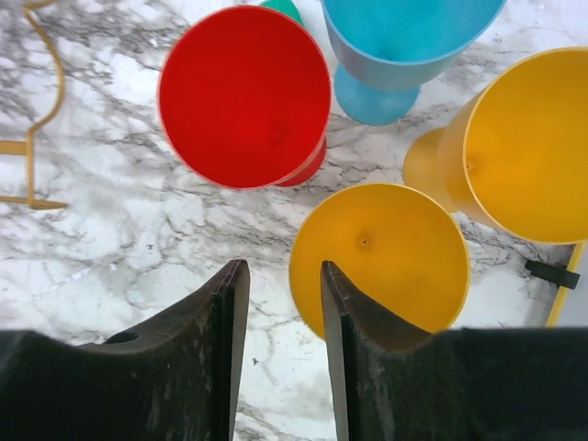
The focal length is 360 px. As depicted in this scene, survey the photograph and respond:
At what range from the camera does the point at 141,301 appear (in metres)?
0.363

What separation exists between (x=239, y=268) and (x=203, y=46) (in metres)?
0.117

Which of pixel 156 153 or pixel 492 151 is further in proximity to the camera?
pixel 156 153

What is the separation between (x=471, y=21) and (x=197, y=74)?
0.450 feet

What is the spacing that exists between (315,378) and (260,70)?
280mm

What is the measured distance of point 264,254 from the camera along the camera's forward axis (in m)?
0.344

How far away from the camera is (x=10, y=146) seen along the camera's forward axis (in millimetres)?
315

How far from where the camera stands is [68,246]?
1.205ft

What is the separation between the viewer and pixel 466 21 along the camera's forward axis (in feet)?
0.573

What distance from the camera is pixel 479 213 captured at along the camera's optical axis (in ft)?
0.560

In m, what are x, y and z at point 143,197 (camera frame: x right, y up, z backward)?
(-0.151, 0.025, -0.353)

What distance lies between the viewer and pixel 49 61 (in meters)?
0.352

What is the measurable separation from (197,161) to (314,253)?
0.081m

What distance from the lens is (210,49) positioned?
0.593 feet

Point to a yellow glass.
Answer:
[381,258]

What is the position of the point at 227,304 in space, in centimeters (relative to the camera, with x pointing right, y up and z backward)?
(-2.0, -2.4, -10.5)

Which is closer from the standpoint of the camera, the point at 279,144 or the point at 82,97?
the point at 279,144

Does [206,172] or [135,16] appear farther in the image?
[135,16]
